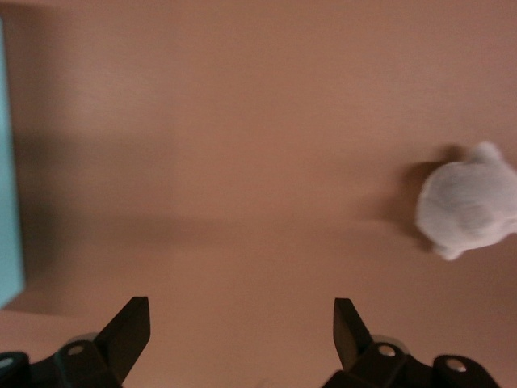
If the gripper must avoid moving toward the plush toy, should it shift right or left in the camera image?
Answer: left
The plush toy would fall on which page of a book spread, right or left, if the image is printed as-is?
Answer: right
